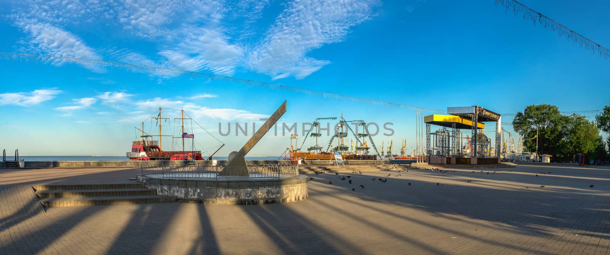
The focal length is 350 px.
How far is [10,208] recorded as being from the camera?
29.8ft

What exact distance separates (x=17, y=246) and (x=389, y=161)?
52238 mm

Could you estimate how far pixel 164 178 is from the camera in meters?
12.0

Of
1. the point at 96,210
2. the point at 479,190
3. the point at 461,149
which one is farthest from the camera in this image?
the point at 461,149

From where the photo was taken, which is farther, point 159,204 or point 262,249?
point 159,204

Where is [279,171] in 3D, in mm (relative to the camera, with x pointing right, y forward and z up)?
(-984, 13359, -1676)

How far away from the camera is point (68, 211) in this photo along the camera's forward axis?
373 inches

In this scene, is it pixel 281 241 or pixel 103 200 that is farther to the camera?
pixel 103 200

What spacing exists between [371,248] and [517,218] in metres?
5.54

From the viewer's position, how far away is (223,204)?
11328 millimetres

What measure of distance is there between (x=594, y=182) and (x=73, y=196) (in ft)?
95.4

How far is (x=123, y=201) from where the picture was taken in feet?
35.8

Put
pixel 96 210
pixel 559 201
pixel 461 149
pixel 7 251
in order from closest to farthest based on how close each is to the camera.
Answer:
pixel 7 251 → pixel 96 210 → pixel 559 201 → pixel 461 149

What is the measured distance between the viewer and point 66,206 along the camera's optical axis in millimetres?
10141

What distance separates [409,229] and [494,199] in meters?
7.19

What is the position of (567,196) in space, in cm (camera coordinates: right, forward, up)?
(1107, 1476, -291)

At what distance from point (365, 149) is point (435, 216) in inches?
2383

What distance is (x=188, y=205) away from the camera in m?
11.0

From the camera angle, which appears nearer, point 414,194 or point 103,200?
point 103,200

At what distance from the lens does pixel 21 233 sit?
7008 millimetres

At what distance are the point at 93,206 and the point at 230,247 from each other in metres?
6.38

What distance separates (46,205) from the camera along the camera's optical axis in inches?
392

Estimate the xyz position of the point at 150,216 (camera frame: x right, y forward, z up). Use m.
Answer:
(-4.02, 9.07, -2.32)
